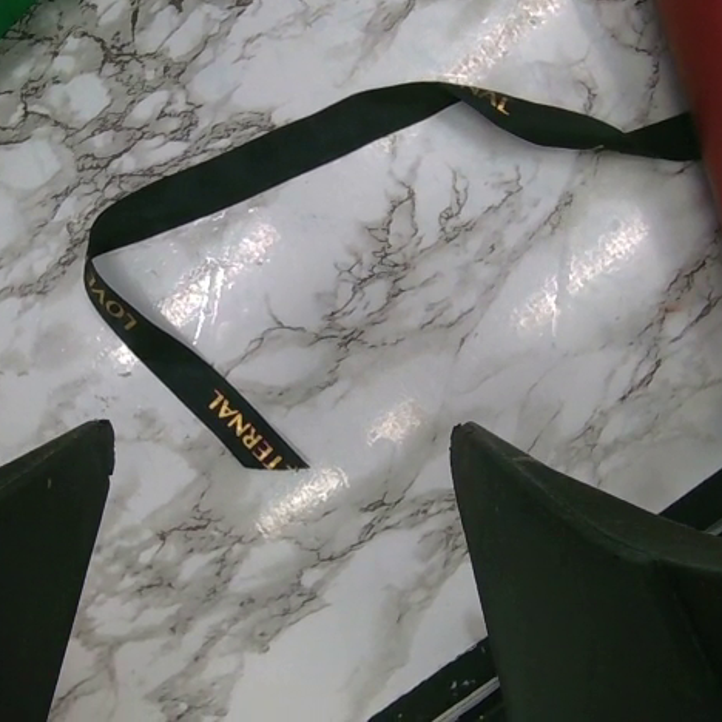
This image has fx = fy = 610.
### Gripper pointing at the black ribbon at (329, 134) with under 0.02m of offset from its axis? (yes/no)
No

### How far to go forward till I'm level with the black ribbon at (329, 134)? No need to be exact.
8in

